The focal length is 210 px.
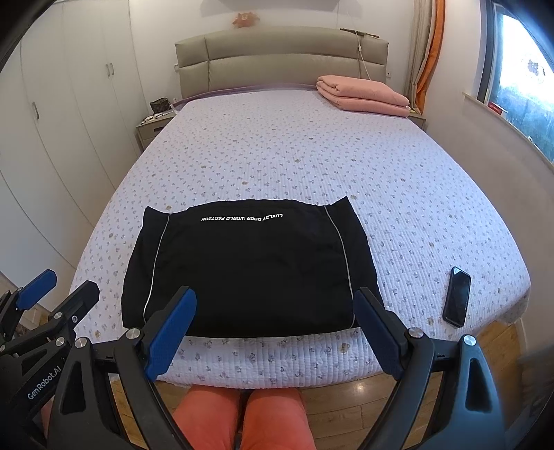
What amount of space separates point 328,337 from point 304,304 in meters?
0.08

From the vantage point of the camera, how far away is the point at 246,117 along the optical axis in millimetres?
1065

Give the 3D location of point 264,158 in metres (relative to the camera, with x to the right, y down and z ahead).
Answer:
(-0.039, -0.259, 0.749)

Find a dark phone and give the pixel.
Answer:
[457, 298]

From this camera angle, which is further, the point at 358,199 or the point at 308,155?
the point at 308,155

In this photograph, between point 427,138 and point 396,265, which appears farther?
point 427,138

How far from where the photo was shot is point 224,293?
35.9 centimetres

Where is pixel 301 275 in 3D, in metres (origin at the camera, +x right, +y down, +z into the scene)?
(0.049, 0.085, 0.387)

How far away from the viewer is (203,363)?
32.2cm

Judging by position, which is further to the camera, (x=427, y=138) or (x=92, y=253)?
(x=427, y=138)

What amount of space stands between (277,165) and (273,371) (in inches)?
24.49

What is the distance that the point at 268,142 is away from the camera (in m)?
0.83

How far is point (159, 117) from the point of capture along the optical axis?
142.3 centimetres

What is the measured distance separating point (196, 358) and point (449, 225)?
30.37 inches

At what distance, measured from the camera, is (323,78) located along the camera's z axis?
3.919ft

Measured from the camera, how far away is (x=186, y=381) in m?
0.30

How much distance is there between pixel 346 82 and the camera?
1.12m

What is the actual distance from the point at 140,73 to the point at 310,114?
152.6 cm
